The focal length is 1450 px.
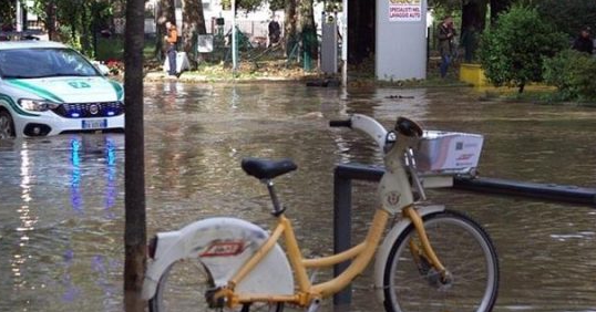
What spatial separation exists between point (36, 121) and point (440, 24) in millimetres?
25480

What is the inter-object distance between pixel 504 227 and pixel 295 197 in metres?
2.43

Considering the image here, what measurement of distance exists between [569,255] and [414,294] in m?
3.09

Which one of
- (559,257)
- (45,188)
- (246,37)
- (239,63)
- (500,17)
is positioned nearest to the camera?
(559,257)

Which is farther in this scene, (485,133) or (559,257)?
(485,133)

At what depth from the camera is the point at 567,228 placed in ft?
38.4

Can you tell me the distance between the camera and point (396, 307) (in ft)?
24.3

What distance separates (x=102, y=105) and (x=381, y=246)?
13.0 metres

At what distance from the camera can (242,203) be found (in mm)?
13088

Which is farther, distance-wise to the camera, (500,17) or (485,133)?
(500,17)

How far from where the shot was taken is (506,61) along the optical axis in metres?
32.0

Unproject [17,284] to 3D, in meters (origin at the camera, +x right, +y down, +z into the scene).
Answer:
(-1.74, 0.80, 8.98)

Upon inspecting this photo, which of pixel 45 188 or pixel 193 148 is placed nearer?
pixel 45 188

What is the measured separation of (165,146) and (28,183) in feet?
14.6

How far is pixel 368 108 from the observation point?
2745 cm

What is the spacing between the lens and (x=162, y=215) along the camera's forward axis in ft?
40.2

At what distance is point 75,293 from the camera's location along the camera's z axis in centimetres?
871

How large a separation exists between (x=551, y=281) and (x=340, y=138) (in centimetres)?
1076

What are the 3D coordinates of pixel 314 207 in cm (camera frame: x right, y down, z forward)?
(14, 45, 1283)

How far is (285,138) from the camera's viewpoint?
2005cm

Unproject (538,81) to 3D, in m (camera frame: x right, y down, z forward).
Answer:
(5.31, -1.65, 32.17)

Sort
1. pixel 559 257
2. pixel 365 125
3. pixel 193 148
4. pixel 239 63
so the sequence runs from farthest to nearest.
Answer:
pixel 239 63, pixel 193 148, pixel 559 257, pixel 365 125

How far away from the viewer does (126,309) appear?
8.22 metres
